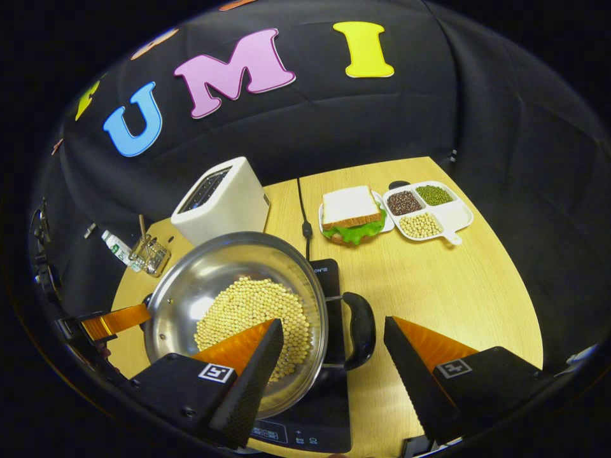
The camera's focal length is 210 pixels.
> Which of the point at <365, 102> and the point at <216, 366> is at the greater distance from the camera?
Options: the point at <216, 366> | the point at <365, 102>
the point at <365, 102>
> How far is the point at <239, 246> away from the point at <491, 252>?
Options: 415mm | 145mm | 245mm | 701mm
415mm
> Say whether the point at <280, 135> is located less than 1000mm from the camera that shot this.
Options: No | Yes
Yes
